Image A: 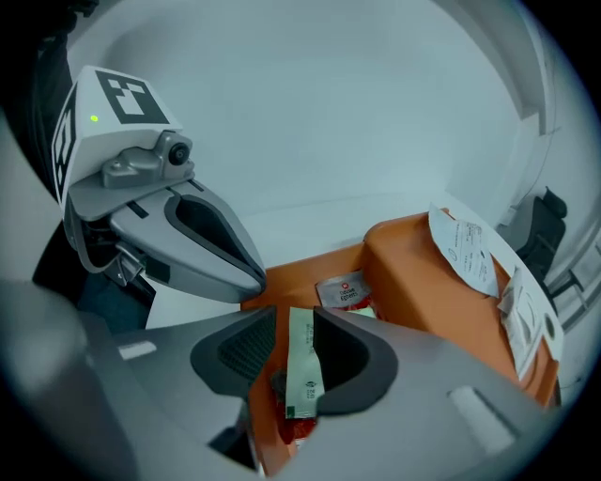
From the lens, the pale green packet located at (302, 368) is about 10.2 cm away.
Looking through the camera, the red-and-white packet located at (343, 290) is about 14.9 cm away.
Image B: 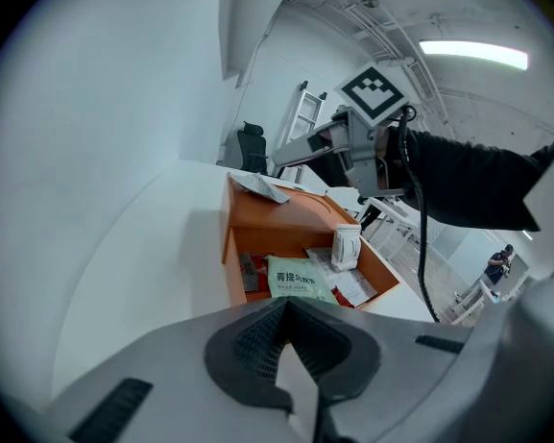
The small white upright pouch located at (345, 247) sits 21.7 cm from the camera.
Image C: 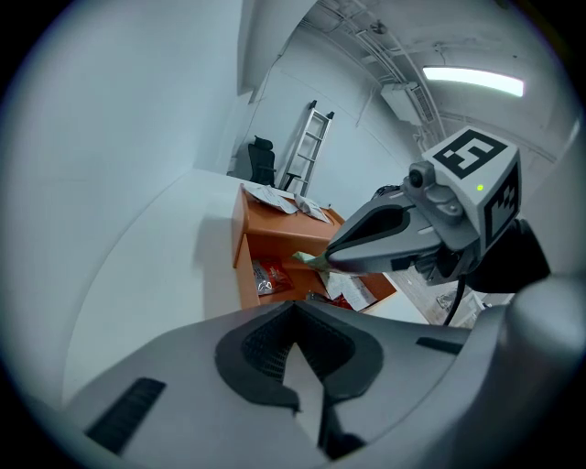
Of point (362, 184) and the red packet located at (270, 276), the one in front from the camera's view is the red packet located at (270, 276).
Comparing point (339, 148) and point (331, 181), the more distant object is point (331, 181).
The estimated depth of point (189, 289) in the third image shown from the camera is 13.5 cm.
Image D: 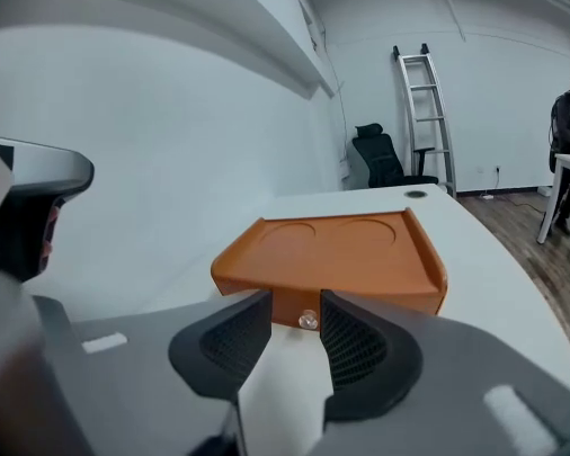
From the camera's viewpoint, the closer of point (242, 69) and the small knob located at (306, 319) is the small knob located at (306, 319).
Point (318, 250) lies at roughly 19.7 cm from the camera.
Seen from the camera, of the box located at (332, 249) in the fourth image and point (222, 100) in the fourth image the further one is point (222, 100) in the fourth image.
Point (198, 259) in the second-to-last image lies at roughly 17.4 cm from the camera.
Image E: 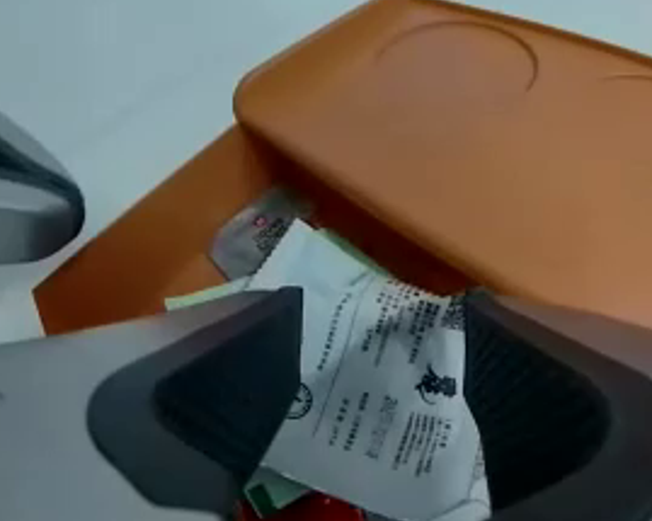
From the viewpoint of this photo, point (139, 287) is 18.9 cm away.
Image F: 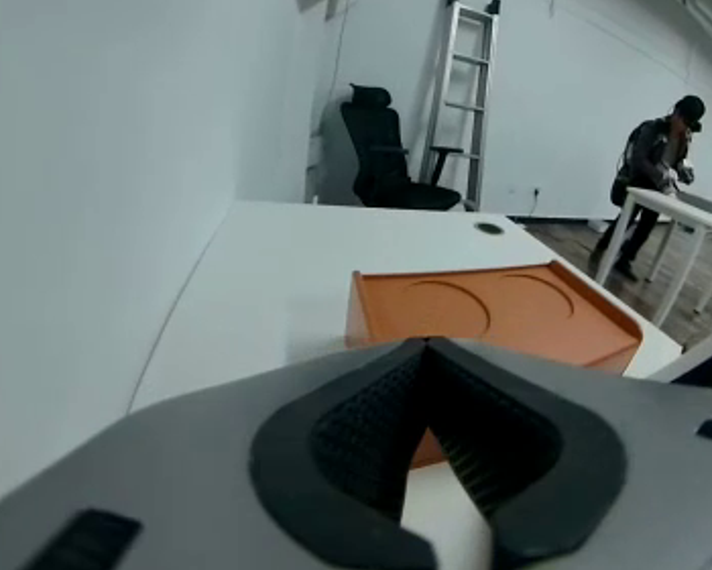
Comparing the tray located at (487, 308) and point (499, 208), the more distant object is point (499, 208).
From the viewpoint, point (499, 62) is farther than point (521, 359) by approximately 176.1 cm.
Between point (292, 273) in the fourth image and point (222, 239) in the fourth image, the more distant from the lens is point (222, 239) in the fourth image.
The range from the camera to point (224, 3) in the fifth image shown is 28.7 cm.
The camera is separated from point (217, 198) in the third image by 34.4 cm.
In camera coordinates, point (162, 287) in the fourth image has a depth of 30.8 cm.
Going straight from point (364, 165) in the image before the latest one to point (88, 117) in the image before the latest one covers 28.8 cm.
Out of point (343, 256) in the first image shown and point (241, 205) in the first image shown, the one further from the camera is point (241, 205) in the first image shown.
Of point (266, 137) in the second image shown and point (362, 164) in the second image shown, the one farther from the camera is point (266, 137) in the second image shown.
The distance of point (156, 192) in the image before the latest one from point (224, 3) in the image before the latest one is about 24.3 cm.
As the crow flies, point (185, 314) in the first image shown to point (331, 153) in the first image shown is 35.9 cm.
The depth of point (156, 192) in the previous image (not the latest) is 16.3 cm.
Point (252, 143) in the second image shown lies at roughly 187.7 cm from the camera.
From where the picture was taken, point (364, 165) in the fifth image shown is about 13.1 cm away.
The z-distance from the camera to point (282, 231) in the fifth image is 19.8 cm.
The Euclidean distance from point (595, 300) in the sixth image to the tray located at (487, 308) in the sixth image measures 12.5 cm.
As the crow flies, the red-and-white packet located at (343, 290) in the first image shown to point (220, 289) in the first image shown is 12.5 cm.
